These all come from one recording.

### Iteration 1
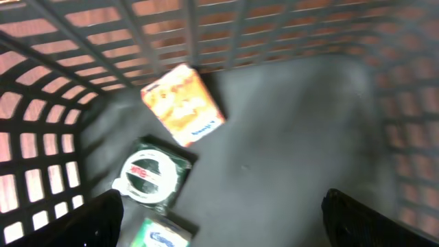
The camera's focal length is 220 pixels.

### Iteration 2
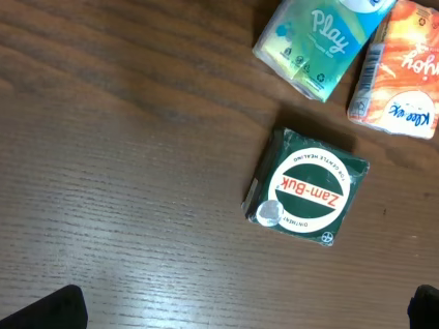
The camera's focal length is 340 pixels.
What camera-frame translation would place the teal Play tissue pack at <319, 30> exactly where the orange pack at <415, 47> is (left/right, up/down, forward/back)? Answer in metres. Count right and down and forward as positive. [0.062, 0.001, 0.019]
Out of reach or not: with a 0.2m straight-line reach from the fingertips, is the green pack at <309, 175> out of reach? no
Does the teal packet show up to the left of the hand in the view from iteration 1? yes
